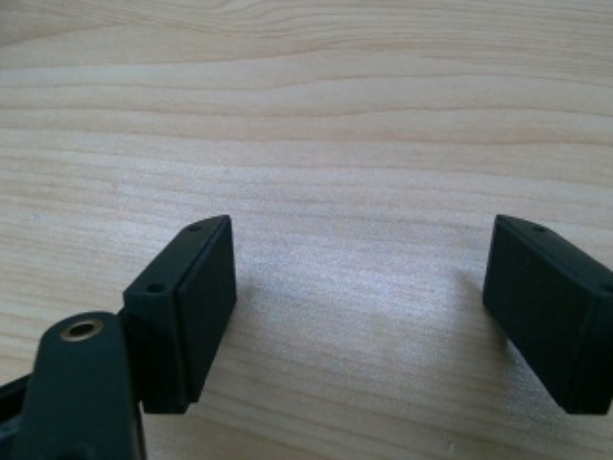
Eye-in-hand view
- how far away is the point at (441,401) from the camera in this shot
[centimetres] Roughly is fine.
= 9
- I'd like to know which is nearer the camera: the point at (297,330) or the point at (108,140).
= point at (297,330)
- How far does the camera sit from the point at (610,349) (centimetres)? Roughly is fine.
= 6
